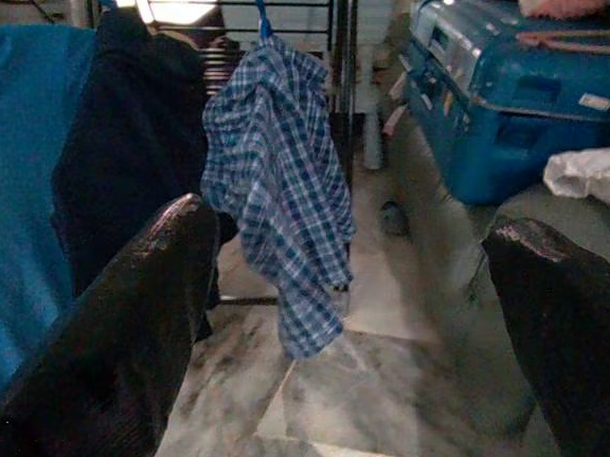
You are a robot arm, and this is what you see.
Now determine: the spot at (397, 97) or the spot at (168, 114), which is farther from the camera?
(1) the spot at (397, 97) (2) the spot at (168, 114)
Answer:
(1) the spot at (397, 97)
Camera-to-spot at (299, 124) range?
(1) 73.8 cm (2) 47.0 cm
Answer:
(2) 47.0 cm
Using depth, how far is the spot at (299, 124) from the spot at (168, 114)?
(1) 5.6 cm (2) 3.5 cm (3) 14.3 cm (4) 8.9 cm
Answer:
(3) 14.3 cm
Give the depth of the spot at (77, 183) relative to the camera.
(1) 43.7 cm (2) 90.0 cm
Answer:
(1) 43.7 cm
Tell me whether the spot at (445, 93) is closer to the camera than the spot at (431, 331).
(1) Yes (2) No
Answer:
(1) Yes
